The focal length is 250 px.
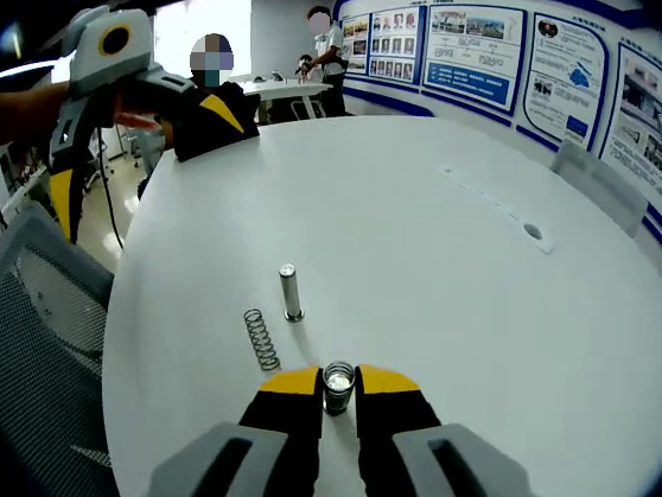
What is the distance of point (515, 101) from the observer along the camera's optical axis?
1.397 m

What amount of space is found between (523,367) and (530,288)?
0.368 feet

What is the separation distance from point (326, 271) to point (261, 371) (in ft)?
0.390

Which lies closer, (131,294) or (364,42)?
(131,294)

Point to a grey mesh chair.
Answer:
(39, 361)

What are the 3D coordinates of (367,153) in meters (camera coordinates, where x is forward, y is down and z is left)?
(0.501, -0.202, -0.076)

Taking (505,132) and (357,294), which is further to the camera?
(505,132)

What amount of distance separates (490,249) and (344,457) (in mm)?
289

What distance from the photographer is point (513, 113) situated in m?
1.472

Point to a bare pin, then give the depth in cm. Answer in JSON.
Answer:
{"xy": [291, 292], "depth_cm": 18.2}

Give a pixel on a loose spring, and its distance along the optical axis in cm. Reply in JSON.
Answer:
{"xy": [261, 338], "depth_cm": 18.5}

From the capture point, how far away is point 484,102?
5.552 ft

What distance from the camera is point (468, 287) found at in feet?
0.764

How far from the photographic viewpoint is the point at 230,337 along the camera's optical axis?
190 millimetres

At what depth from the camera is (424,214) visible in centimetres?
33.3

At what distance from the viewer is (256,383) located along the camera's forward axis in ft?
0.530

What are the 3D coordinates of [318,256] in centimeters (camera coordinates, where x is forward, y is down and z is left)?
(26.6, 0.9, 1.3)

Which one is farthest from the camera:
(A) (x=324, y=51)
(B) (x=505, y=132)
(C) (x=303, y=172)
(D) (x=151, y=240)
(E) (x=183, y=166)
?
(A) (x=324, y=51)

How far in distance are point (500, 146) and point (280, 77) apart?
3.108 metres

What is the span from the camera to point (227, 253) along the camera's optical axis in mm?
268
